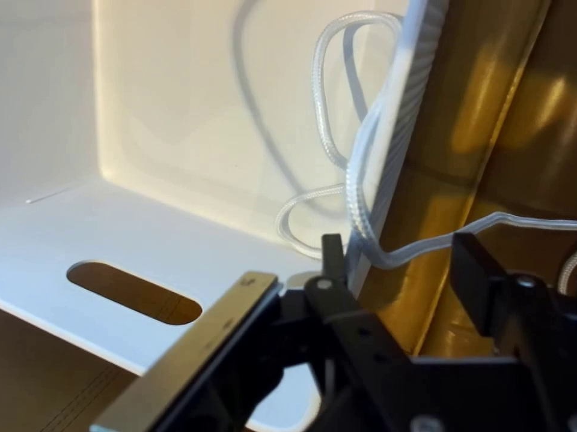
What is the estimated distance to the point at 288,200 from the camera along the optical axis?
348 mm

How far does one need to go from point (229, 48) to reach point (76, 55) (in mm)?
124

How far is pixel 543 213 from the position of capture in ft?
0.94

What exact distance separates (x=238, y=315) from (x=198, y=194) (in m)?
0.28

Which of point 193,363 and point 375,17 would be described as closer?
point 193,363

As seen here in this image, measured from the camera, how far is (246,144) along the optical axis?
1.130 feet

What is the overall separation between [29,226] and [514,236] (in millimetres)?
350

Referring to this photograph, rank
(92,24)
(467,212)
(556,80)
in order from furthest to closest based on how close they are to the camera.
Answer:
(92,24) → (467,212) → (556,80)

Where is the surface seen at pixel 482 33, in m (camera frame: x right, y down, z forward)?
(0.118, -0.111, 0.260)

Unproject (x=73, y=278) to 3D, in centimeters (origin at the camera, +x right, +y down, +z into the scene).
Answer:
(-14.3, 4.2, 30.7)

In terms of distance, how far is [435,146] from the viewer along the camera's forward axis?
29.2 cm

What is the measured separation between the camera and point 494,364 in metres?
0.09

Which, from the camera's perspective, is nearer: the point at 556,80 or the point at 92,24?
the point at 556,80

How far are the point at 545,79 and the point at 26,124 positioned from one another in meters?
0.36

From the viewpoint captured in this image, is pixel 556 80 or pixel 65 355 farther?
pixel 65 355

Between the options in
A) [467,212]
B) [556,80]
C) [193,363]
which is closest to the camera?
[193,363]

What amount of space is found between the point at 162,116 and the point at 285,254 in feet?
0.49

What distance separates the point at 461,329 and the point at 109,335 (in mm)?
246

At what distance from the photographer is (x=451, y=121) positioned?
28.3 centimetres

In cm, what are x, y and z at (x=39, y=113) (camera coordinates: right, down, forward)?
(-18.4, -7.7, 34.5)

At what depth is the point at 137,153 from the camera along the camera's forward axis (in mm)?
386

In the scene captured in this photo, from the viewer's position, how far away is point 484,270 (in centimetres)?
13.1

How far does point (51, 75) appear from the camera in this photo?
0.34 m
